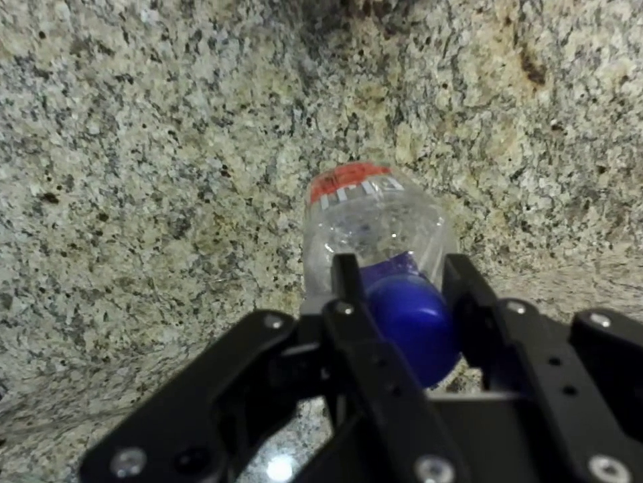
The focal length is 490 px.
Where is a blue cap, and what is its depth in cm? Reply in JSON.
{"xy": [407, 306], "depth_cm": 14.7}
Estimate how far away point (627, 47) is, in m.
0.352
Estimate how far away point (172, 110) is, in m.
0.364
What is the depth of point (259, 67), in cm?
35.4
